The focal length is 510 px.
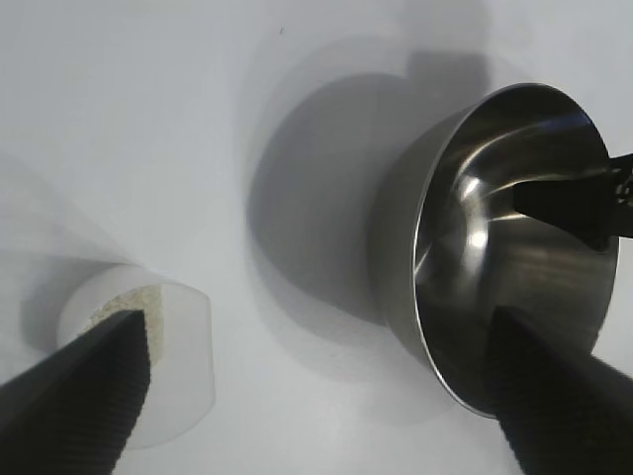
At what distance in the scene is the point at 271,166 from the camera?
0.343 meters

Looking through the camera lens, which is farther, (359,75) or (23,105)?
(359,75)

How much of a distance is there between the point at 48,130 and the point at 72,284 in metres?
0.084

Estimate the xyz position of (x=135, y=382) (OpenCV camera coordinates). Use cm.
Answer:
(-4.1, 3.5, 11.3)

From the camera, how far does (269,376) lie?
0.350 m

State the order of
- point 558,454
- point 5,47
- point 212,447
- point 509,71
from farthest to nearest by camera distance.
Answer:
point 509,71 > point 212,447 > point 5,47 > point 558,454

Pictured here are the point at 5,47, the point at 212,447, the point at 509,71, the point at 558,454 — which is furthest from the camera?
the point at 509,71

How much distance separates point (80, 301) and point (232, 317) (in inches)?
3.70

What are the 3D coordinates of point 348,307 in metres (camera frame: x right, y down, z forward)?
(0.019, 0.061, 0.375)

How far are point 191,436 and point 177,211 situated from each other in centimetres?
14.2

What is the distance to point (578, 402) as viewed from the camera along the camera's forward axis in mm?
84

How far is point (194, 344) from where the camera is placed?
0.941 feet

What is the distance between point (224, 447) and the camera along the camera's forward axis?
33.5 centimetres

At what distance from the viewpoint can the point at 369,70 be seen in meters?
0.379

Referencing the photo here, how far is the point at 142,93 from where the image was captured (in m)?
0.297

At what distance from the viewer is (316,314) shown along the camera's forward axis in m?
0.364

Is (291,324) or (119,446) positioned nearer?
(119,446)

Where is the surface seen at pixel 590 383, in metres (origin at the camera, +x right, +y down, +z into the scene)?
(0.044, 0.026, 0.085)

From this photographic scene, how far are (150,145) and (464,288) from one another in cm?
24.7

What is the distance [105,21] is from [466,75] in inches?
10.74

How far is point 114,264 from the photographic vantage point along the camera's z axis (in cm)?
29.4

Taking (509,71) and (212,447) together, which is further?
(509,71)

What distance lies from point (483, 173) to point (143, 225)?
0.243 meters
